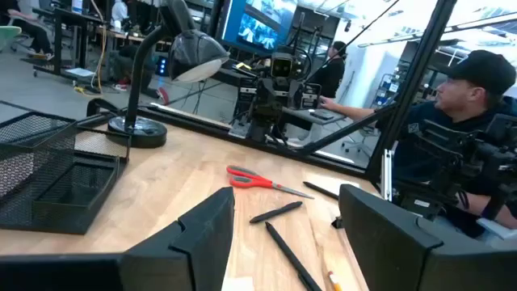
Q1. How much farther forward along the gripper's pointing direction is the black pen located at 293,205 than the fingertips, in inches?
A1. 13.0 in

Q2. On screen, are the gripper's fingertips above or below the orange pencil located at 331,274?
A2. Above

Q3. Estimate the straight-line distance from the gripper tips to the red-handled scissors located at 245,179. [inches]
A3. 17.6 in

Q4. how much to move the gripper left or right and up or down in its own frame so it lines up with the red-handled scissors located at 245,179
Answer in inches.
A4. Left: 1.7 in, down: 7.6 in

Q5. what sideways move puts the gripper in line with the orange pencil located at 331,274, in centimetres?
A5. Right: 8.4 cm

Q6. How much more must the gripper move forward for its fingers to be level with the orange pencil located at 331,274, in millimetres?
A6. 174 mm

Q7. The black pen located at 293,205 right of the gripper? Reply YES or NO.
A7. YES

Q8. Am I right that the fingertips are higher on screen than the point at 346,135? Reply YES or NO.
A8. NO

